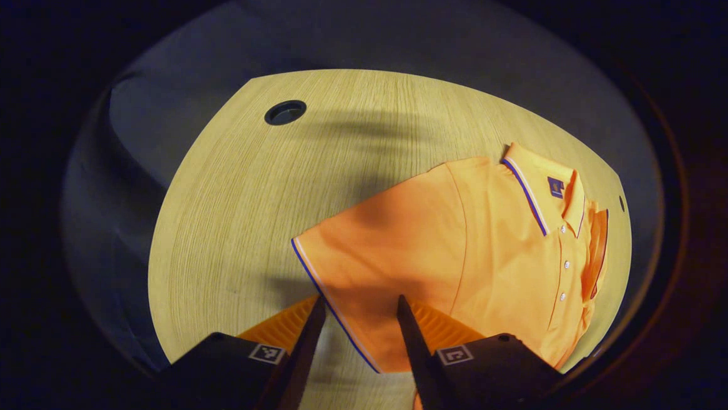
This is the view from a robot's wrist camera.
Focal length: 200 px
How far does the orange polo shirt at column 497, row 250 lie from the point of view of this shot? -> 0.141 metres
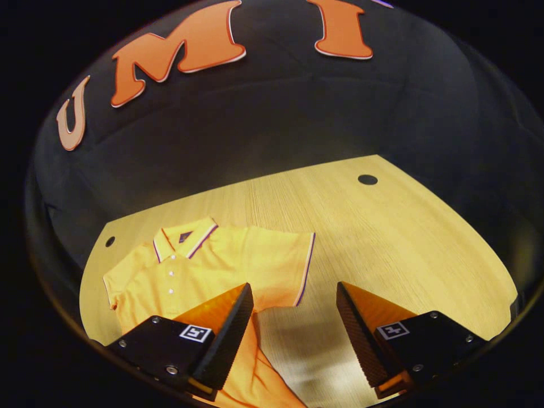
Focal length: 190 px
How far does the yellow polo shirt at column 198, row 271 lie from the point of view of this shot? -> 0.278 metres
